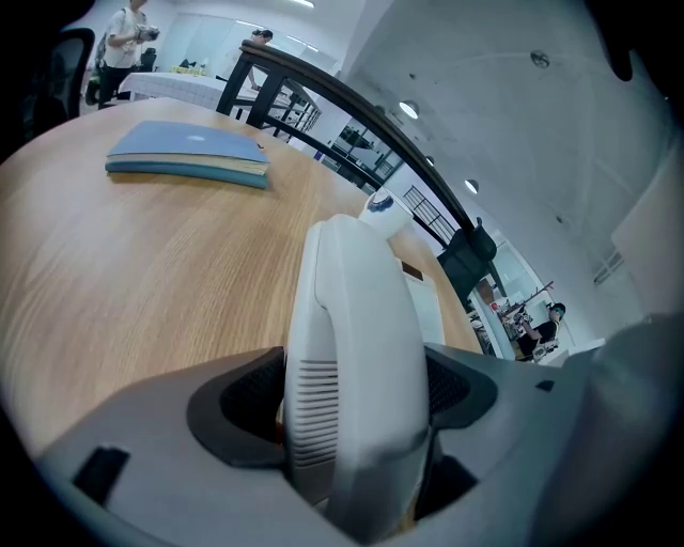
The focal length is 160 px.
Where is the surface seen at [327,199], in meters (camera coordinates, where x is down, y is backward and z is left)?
(-0.144, -0.312, 0.033)

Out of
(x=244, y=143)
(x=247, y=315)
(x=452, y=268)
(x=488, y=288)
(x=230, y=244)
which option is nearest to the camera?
(x=247, y=315)

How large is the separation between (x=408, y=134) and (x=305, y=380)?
6.978 meters

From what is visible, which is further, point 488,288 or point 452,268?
point 488,288

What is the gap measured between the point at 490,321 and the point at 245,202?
156.6cm

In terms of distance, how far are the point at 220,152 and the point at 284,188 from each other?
0.110 metres

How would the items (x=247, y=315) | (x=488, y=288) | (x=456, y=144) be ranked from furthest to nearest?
(x=456, y=144), (x=488, y=288), (x=247, y=315)

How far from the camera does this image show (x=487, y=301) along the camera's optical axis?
106.7 centimetres

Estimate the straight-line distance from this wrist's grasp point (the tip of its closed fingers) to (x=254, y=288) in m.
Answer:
0.090

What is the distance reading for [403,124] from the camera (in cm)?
431.2

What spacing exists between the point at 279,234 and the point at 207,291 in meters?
0.100

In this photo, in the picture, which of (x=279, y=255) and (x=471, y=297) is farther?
(x=471, y=297)

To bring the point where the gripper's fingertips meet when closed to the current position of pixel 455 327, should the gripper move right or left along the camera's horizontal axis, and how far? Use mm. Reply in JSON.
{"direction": "right", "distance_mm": 272}

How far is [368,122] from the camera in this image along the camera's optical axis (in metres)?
0.472

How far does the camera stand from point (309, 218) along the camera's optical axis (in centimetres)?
23.0

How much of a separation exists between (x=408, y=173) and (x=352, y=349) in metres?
6.896

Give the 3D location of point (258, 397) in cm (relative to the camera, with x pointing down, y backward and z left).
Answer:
(6.8, -6.6, 4.5)

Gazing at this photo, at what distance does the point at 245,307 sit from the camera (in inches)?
4.29

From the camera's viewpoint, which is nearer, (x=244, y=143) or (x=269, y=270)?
(x=269, y=270)

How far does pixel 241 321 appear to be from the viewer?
3.99 inches

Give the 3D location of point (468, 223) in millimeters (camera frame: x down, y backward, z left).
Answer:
(-287, -839, -774)

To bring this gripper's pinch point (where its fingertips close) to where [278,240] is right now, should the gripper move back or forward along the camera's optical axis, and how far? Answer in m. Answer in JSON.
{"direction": "forward", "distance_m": 0.058}

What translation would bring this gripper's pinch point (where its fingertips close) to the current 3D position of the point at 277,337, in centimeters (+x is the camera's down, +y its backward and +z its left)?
(-0.3, -0.2, 5.8)

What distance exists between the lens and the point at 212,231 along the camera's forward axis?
4.83 inches

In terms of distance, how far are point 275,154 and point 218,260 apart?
0.318 meters

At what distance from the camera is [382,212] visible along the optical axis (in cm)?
24.8

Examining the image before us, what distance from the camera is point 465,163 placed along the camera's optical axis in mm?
3557
